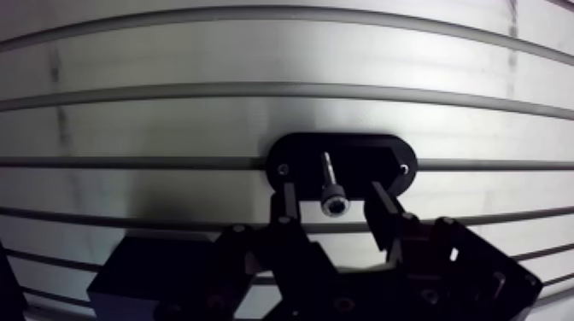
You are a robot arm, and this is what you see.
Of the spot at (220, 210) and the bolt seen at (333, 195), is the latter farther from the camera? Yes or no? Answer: no
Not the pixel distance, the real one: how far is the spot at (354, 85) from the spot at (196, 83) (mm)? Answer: about 102 mm
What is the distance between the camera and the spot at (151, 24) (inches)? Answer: about 7.6 in
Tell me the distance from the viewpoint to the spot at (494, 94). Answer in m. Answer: about 0.204 m
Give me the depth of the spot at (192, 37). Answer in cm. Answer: about 19.4 cm
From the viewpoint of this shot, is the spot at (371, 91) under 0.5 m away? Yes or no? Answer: yes
